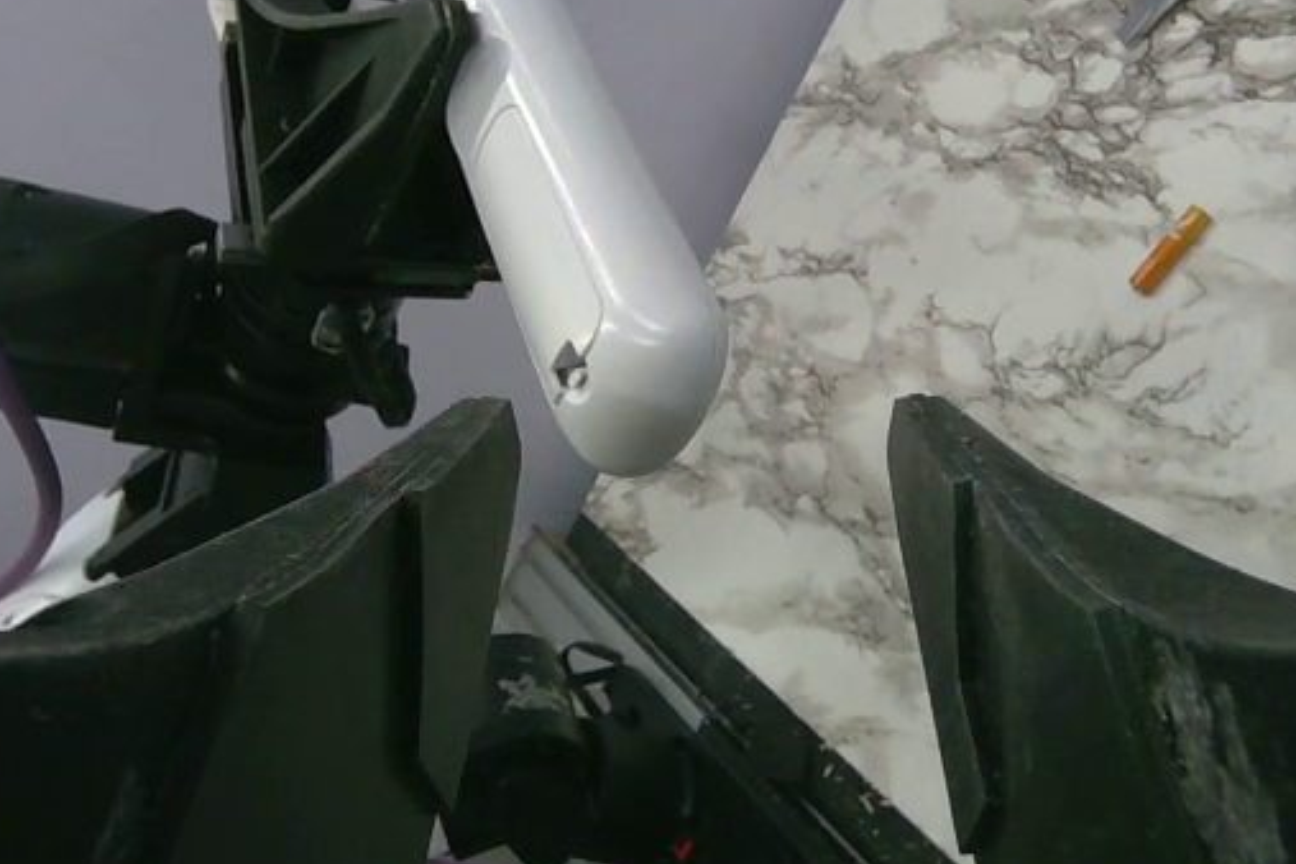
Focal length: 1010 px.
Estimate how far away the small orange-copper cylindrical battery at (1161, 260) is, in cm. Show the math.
Physical span: about 4.3 cm
Edge pixels: (1136, 290), (1203, 213)
Span in pixels = sqrt((1203 - 1136)^2 + (290 - 213)^2) = 102 px
Distance = focal length * physical span / span in pixels = 1010 * 4.3 / 102 = 42.6 cm
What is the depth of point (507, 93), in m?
0.20
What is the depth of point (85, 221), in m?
0.31
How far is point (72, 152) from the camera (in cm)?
58.8
